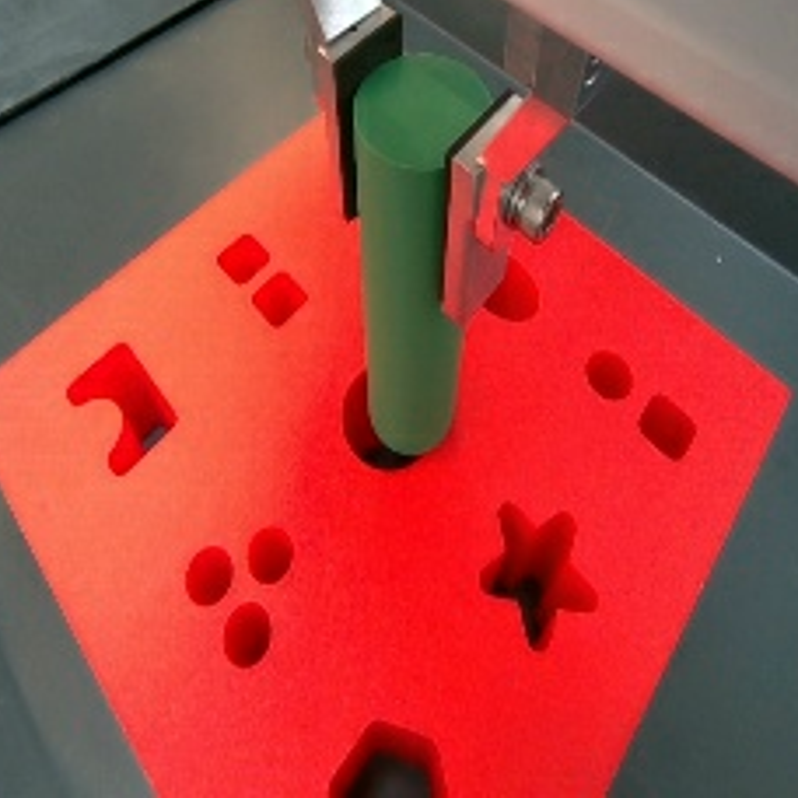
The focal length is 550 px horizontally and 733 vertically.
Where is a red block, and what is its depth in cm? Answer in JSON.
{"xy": [264, 610], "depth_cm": 17.2}
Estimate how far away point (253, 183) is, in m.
0.260
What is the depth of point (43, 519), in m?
0.184
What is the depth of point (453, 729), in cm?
15.7
